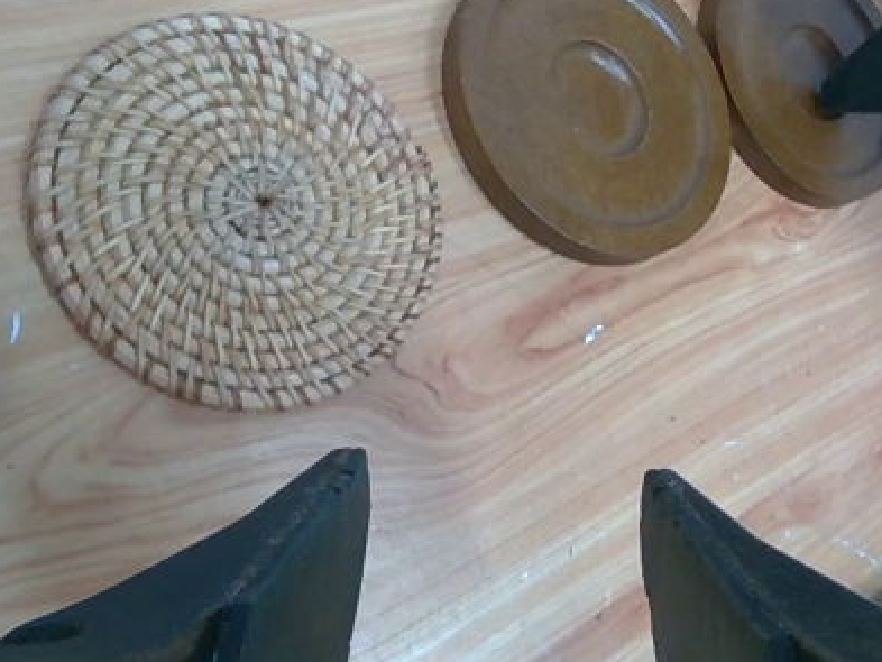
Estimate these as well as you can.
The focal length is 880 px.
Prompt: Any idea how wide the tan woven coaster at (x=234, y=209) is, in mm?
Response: roughly 107 mm

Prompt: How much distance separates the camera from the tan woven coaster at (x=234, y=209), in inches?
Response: roughly 9 in

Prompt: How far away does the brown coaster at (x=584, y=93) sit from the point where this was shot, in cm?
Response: roughly 29 cm

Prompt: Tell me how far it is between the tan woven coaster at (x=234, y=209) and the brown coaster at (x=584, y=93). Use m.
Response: roughly 0.12 m

